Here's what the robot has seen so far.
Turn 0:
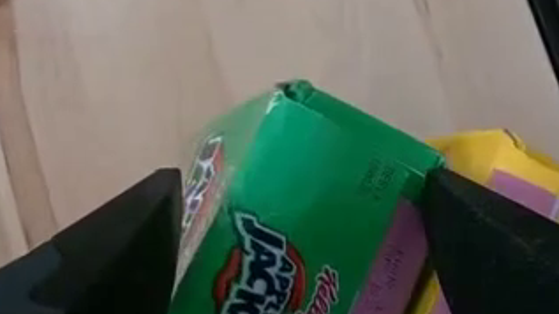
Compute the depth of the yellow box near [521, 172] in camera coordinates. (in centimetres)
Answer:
11.8
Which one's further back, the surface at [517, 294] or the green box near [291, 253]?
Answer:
green box near [291, 253]
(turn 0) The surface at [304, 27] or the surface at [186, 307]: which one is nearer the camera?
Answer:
surface at [186, 307]
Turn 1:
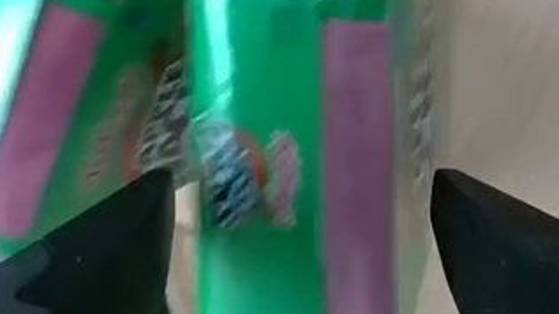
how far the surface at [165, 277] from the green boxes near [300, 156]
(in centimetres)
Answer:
3.1
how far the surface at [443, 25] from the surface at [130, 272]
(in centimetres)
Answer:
16.0
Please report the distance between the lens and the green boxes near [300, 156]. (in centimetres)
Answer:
10.2
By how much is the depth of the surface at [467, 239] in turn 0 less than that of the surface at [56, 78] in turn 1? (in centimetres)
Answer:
2.5
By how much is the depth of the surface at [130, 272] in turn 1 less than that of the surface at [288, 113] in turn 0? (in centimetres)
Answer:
3.0
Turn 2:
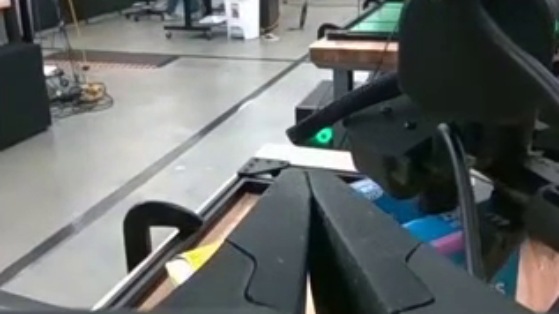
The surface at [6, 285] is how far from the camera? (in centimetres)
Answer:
214.6
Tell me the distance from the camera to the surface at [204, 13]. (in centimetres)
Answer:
593.5
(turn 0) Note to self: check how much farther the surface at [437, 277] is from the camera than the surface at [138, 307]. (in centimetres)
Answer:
2.5
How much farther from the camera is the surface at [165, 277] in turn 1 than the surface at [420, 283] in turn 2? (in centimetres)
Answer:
3.3
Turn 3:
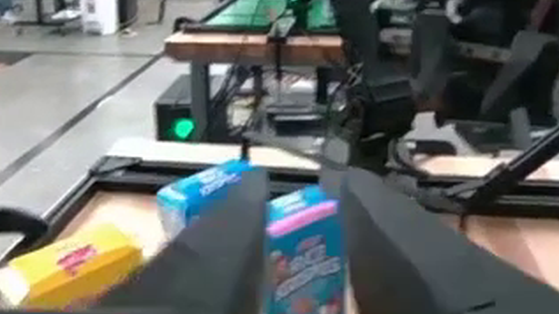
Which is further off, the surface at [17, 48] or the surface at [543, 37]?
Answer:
surface at [17, 48]
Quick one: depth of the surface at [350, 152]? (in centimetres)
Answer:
73.7
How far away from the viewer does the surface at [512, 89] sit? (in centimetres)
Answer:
40.9
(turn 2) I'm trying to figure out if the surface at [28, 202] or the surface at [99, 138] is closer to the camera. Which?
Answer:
surface at [28, 202]
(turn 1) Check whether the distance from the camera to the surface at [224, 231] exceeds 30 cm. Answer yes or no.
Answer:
no
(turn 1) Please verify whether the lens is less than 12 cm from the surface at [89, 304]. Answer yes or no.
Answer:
yes
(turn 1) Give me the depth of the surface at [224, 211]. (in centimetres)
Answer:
10.8
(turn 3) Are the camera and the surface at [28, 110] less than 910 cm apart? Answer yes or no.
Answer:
yes
